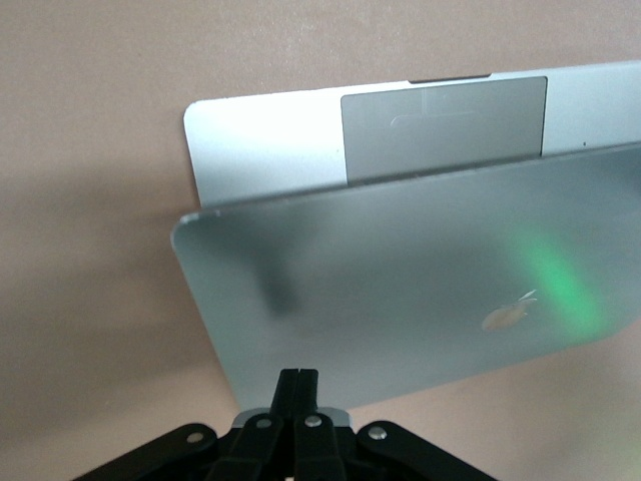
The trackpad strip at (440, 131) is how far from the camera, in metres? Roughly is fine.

0.23 metres

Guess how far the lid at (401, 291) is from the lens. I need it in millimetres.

252 millimetres

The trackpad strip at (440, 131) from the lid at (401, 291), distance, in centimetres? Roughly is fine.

10 centimetres

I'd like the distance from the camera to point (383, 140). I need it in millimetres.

226 millimetres

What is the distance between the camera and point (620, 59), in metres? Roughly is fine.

0.25 metres

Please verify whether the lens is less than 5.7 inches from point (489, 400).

no

